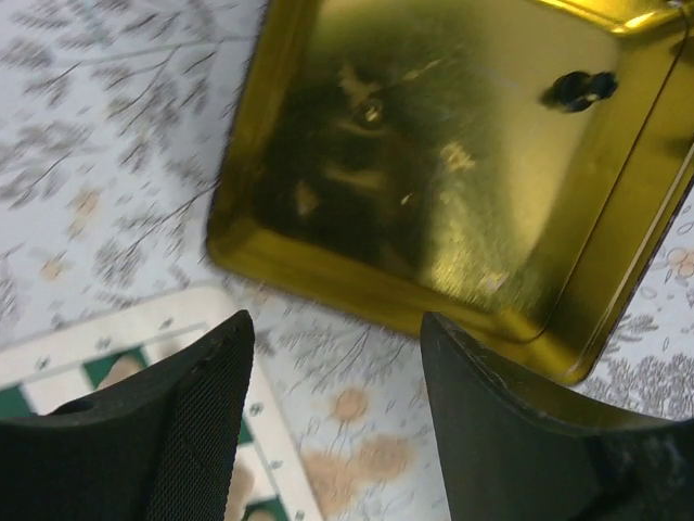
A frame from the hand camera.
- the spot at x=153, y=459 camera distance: 0.070 m
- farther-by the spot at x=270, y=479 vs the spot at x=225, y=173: 0.090 m
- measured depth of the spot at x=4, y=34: 0.214 m
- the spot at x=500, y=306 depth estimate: 0.240 m
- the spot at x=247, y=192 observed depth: 0.221 m
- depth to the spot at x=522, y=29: 0.211 m
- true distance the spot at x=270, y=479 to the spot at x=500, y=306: 0.161 m
